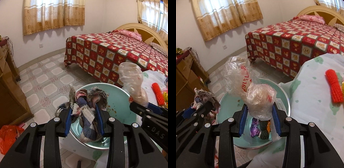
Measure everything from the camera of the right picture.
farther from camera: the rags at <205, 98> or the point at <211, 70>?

Given the rags at <205, 98> and the point at <211, 70>, the farther one from the lens is the point at <211, 70>.

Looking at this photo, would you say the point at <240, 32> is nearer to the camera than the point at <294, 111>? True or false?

false

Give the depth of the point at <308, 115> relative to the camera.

The z-distance from the camera to the point at <308, 115> is 14.3 centimetres.

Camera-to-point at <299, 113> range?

The point at <299, 113> sits 15.3 centimetres from the camera.

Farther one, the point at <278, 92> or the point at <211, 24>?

Between the point at <278, 92> and the point at <211, 24>, the one lying at greater depth is the point at <211, 24>.

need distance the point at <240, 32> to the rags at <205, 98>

Measured in 3D, the distance from the point at <240, 32> to the rags at <205, 98> is 195.3 centimetres.

